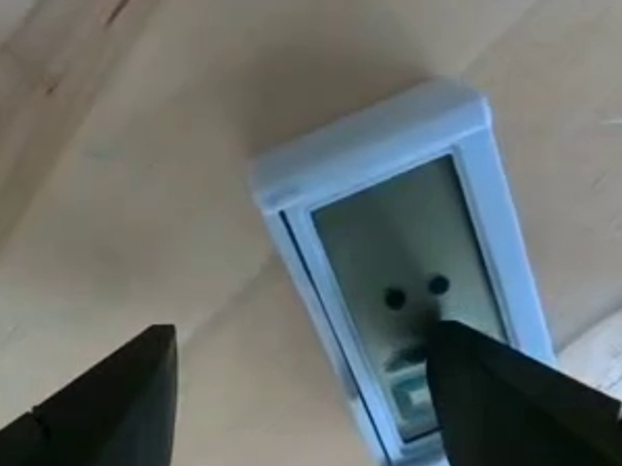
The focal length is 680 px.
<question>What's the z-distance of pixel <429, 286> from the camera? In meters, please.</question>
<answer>0.113 m.</answer>
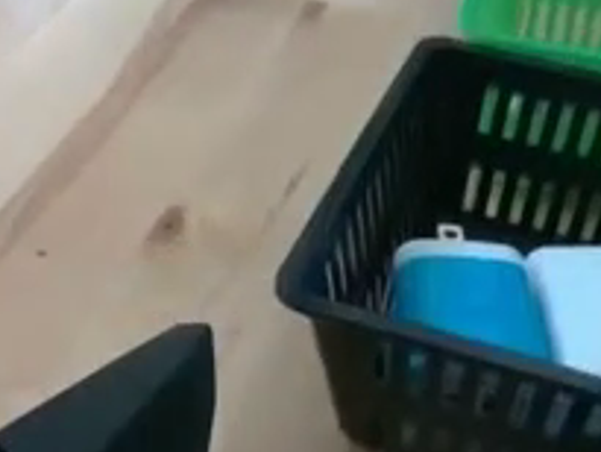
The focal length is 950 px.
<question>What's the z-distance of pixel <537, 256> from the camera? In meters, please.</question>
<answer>0.226 m.</answer>
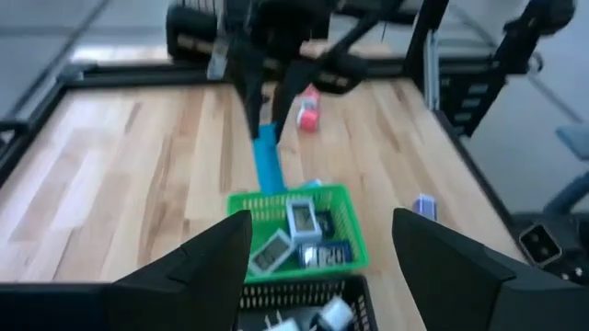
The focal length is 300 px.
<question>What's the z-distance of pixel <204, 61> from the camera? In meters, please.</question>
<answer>0.289 m.</answer>
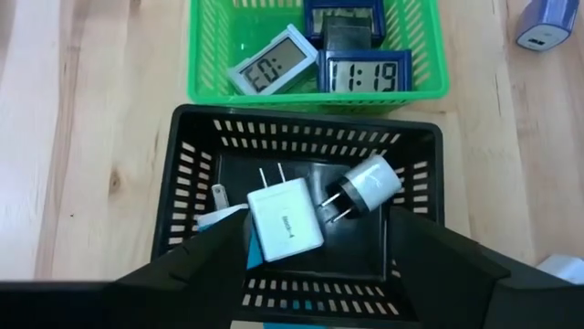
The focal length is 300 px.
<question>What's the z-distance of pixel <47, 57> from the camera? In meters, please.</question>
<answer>0.226 m.</answer>
